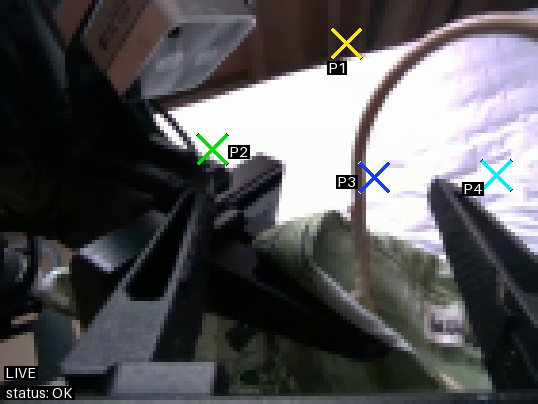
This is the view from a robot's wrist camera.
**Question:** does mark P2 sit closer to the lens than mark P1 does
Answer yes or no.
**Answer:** Yes

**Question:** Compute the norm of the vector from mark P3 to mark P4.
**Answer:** roughly 20.4 centimetres

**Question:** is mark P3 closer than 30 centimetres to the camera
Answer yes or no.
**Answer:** No

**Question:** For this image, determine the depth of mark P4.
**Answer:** I'd say 56.8 centimetres.

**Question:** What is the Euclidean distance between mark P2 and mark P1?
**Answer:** roughly 130.8 centimetres

